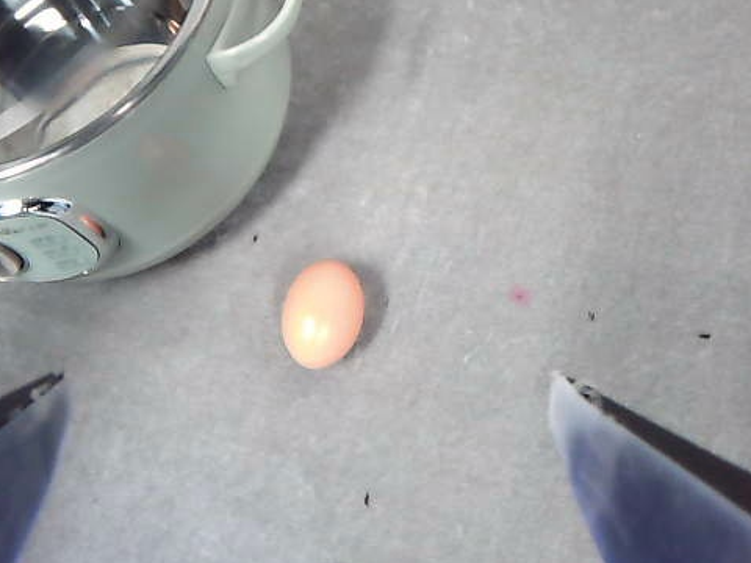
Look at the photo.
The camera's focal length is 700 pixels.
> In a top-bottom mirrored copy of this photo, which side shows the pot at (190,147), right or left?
Left.
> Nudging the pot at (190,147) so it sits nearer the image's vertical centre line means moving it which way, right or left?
Right.
